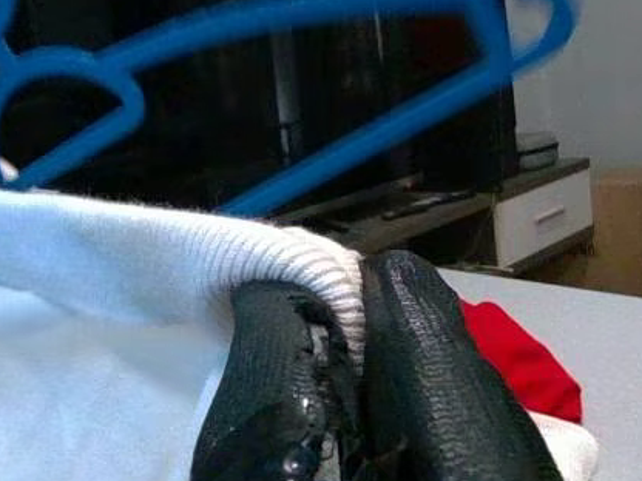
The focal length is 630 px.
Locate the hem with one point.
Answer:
(184,255)

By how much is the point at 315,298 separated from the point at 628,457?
43.3 cm

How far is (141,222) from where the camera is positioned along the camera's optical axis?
0.324 ft

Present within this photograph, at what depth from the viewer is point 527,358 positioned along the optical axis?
0.51 meters

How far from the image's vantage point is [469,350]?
0.235 ft

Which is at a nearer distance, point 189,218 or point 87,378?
point 189,218

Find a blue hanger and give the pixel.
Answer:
(256, 13)

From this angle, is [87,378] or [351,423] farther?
[87,378]

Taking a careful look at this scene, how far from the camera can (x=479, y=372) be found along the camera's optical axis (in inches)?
2.69

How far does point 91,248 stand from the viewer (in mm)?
112

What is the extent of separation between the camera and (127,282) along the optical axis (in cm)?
11.0

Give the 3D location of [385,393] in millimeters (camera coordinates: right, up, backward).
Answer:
(7, -17, -70)

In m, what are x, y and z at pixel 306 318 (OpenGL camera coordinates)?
(-0.002, -0.009, -0.076)

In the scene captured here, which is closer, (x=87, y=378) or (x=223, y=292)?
(x=223, y=292)

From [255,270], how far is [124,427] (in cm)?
6.8

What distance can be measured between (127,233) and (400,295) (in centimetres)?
4.7

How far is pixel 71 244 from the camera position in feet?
0.38

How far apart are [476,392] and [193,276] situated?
47 millimetres

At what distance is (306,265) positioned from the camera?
0.09 meters
